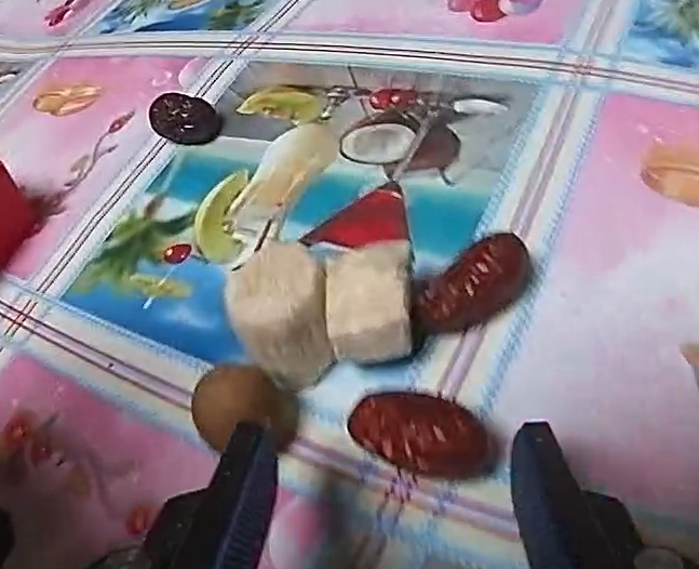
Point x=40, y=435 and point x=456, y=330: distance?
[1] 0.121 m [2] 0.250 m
[1]
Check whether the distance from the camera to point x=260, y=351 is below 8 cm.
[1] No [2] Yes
[1]
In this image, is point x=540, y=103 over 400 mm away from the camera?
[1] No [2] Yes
[1]
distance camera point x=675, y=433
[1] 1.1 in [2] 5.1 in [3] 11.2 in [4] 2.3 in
[2]
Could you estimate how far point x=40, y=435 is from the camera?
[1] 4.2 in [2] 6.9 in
[2]
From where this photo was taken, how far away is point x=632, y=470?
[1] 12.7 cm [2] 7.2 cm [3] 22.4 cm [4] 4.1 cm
[1]
